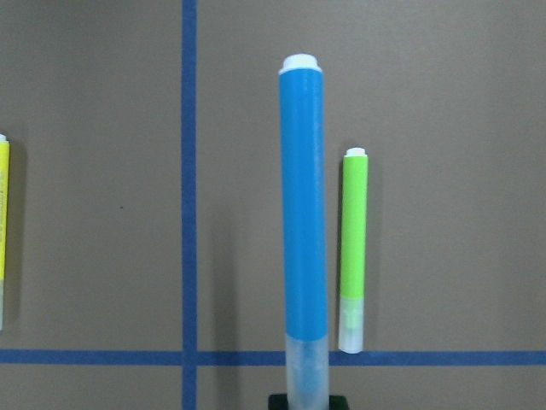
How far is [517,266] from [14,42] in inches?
14.71

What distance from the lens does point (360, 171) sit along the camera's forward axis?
9.86 inches

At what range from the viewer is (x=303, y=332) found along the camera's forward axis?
13.1cm

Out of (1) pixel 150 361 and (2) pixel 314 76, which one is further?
(1) pixel 150 361

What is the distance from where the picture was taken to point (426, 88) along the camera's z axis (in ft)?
0.864

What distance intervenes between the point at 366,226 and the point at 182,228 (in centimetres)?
12.4

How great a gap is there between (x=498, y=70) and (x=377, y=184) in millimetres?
111

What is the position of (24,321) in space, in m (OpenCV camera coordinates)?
(-0.170, 0.081, 0.268)

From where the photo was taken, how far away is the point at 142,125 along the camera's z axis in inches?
10.47

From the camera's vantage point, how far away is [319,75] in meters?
0.124

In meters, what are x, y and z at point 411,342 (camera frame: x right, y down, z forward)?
(0.093, 0.093, 0.265)

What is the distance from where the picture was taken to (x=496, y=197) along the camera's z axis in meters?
0.264

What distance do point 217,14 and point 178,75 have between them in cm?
4.9

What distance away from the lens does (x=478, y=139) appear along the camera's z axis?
263mm

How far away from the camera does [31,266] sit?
26.7 cm

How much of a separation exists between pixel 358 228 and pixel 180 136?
0.133 meters

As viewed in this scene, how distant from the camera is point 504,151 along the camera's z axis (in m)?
0.263

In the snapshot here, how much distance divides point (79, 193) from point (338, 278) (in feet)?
0.603

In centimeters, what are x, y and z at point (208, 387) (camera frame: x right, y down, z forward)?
(-4.4, 12.5, 26.8)

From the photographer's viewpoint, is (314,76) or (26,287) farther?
(26,287)

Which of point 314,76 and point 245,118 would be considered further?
point 245,118
